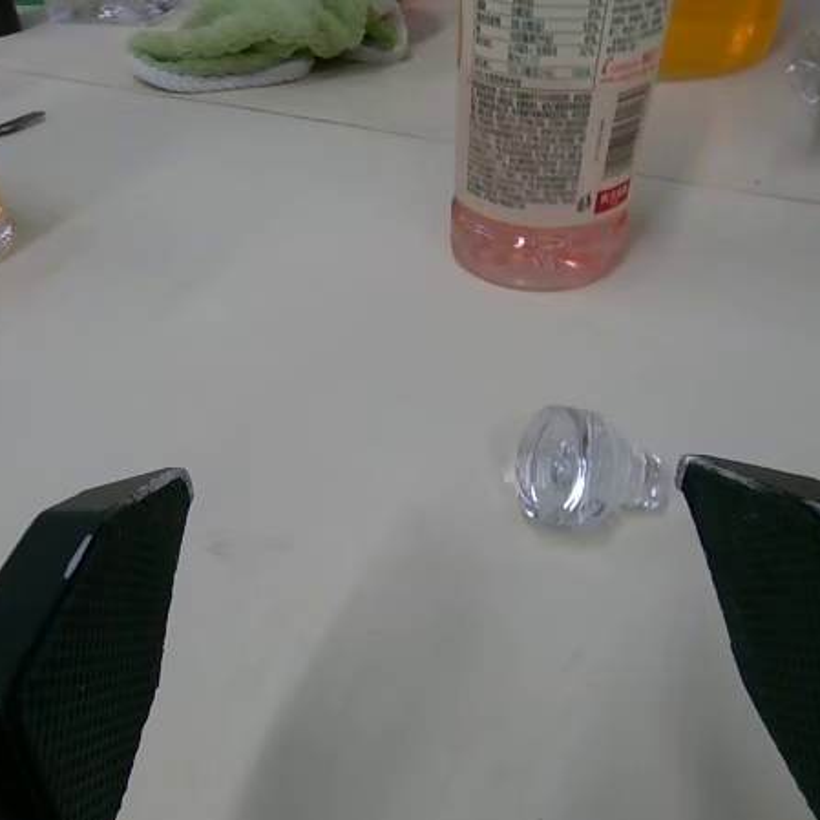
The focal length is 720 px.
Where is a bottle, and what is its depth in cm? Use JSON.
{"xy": [556, 73], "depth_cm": 20.1}
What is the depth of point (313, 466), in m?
0.184
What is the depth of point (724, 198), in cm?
28.6
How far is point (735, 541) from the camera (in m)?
0.090
